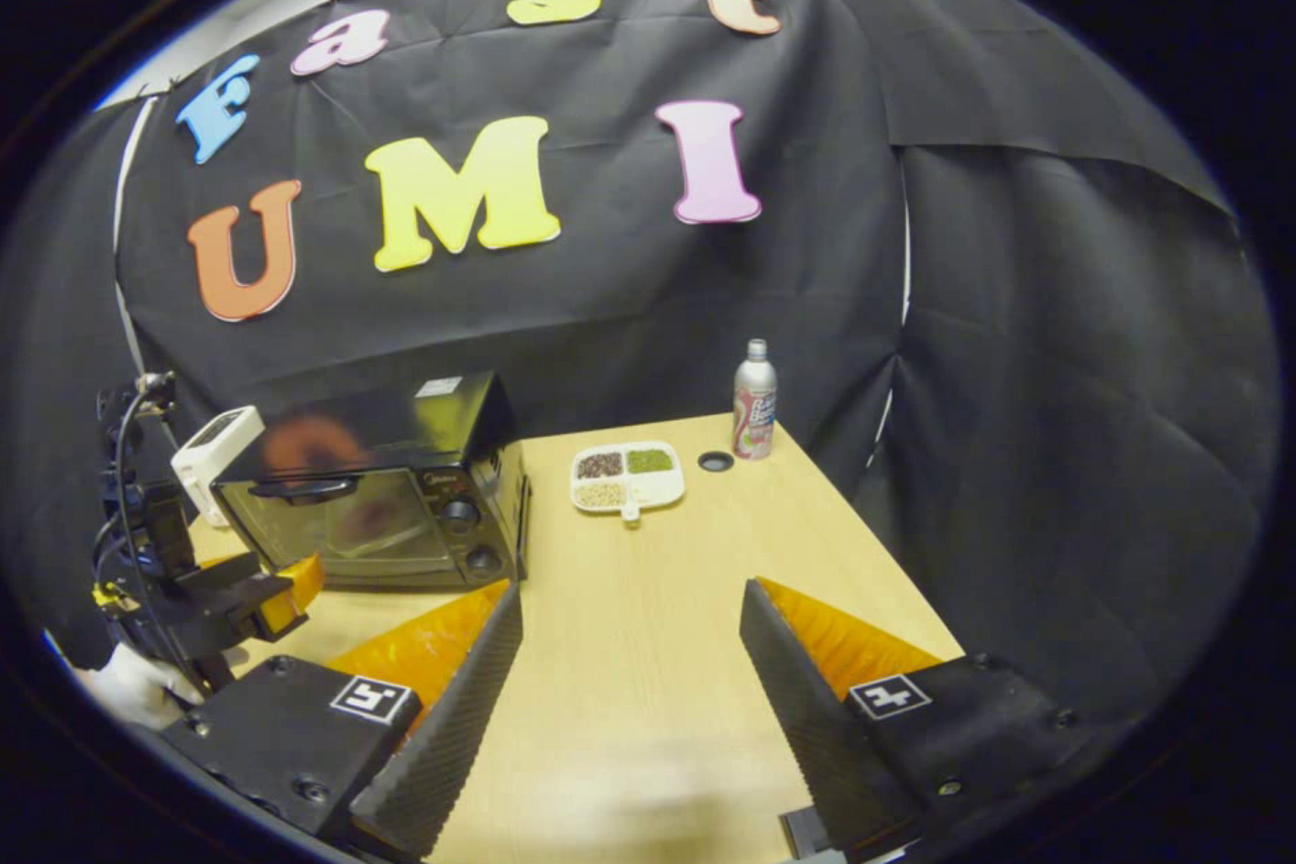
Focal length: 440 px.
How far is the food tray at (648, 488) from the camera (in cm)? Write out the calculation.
Physical size ~ 16.1 cm
Edges: (569, 489), (683, 476)
Size in pixels = sqrt((683 - 569)**2 + (489 - 476)**2) = 115 px
Depth = focal length * physical size / size in pixels = 440 * 16.1 / 115 = 61.6 cm
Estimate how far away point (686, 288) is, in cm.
73.8
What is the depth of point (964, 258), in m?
0.56
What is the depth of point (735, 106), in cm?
58.7
